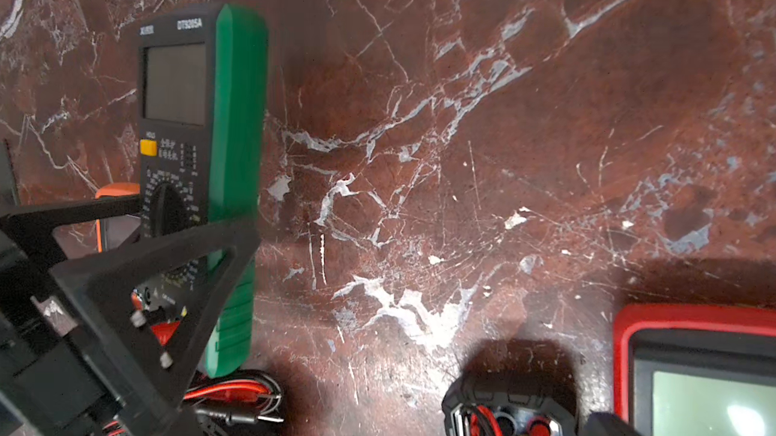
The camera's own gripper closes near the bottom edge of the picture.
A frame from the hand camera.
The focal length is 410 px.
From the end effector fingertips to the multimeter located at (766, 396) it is 15 centimetres.
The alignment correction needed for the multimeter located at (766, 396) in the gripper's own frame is 14 centimetres right and 4 centimetres down.
